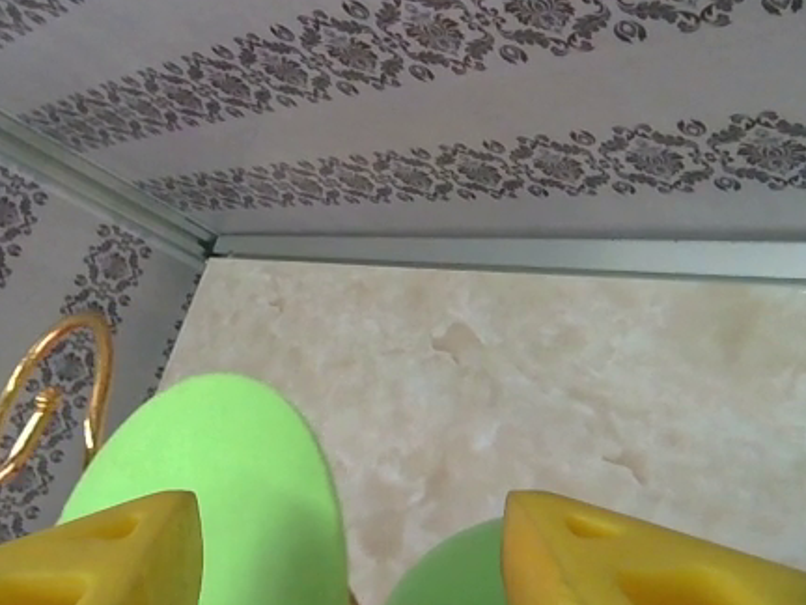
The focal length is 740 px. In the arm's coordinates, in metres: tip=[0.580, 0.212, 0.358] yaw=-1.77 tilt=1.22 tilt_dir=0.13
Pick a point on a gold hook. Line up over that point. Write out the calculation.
Gold hook: at (13, 460)
Going straight down, the gripper lands at: (352, 526)
Error right in the picture ≈ -0.107 m
Error up in the picture ≈ 0.036 m
Picture right, in the arm's axes = (cos(yaw), sin(yaw)) = (cos(-1.77), sin(-1.77)) = (-0.198, -0.980)
Picture up, in the arm's axes = (-sin(yaw), cos(yaw)) = (0.980, -0.198)
Move = error right × picture right + error up × picture up = -0.107 × (-0.198, -0.980) + 0.036 × (0.980, -0.198) = (0.056, 0.098) m
Target = tip + move = (0.580, 0.212) + (0.056, 0.098) = (0.636, 0.310) m
Distance to move = √(0.056² + 0.098²) = 0.113 m
Lined up before the move (within 0.02 m)? 0.113 ≥ 0.02, so no
